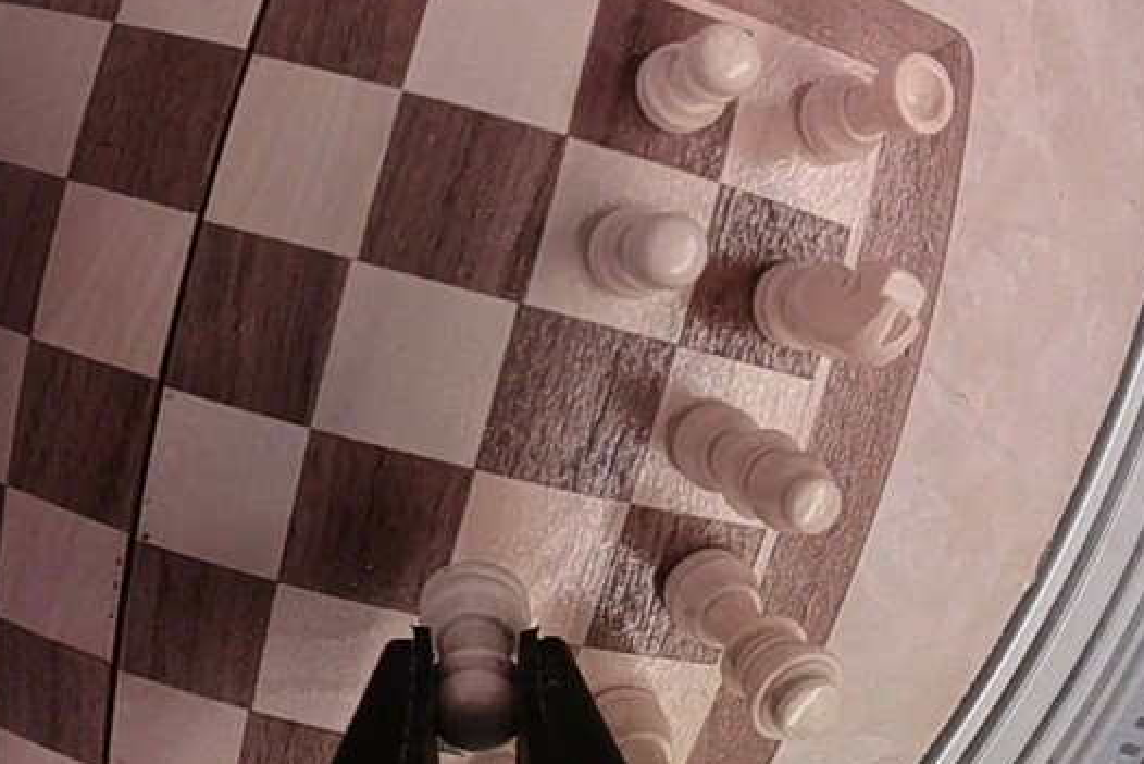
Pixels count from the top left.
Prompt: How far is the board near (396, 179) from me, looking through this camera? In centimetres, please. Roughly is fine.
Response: Depth: 13 centimetres.

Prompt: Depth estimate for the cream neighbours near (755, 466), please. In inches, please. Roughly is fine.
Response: Its depth is about 4 inches.

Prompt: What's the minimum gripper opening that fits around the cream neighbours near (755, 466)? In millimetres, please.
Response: Maybe 14 millimetres.

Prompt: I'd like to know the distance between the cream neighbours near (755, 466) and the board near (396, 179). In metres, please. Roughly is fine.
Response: Approximately 0.08 metres.

